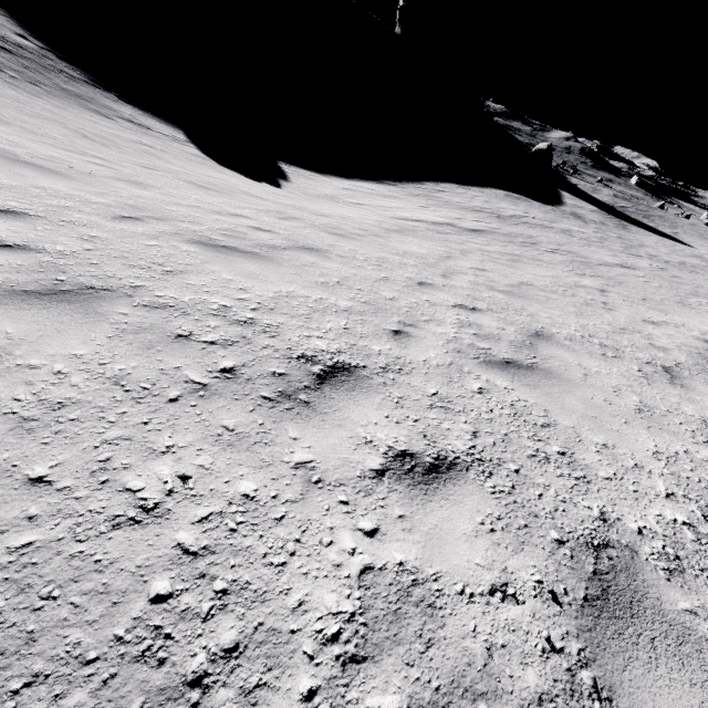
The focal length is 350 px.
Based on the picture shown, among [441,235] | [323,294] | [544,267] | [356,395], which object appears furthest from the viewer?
[441,235]

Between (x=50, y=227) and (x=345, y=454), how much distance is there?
4.15 metres

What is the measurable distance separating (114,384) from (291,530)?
1.38m

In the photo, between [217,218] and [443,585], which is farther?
[217,218]

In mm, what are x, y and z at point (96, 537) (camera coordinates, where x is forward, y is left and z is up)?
(1444, 1049, -747)

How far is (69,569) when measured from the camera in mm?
1330

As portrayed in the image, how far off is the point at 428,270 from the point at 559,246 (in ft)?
46.4

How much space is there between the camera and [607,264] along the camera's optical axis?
16.3 m

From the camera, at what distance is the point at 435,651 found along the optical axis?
145 cm

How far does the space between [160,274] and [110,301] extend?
0.84m

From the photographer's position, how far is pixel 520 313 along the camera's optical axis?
6.46 metres

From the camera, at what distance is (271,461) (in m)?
2.03

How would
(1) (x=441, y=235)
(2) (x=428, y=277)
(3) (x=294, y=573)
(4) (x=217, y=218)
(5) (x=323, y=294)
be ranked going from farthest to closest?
1. (1) (x=441, y=235)
2. (2) (x=428, y=277)
3. (4) (x=217, y=218)
4. (5) (x=323, y=294)
5. (3) (x=294, y=573)

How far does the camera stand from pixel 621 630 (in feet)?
5.74

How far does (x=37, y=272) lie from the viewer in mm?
2926

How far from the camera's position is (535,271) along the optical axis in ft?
37.2

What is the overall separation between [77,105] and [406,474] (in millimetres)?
20410

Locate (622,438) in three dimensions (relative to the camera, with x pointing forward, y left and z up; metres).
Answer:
(3.39, -2.57, -0.81)

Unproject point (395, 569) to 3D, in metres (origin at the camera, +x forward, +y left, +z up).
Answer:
(1.70, -0.20, -1.03)

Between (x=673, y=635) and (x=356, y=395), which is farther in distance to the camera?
(x=356, y=395)

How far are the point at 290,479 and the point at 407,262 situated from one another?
6753 mm

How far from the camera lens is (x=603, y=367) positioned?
4.94 meters
